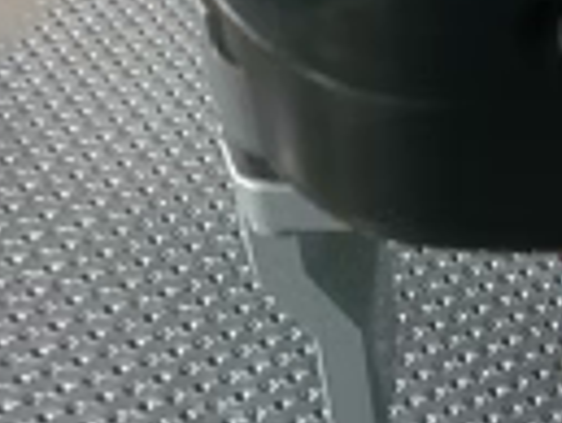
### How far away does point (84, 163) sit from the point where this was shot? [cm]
It's 79.9 cm away.

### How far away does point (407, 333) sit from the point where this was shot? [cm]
It's 69.1 cm away.

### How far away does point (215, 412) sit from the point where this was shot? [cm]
It's 64.4 cm away.

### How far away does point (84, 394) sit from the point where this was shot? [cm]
It's 65.1 cm away.

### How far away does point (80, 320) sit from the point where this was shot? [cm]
It's 69.3 cm away.

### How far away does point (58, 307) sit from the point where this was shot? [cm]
It's 70.1 cm away.

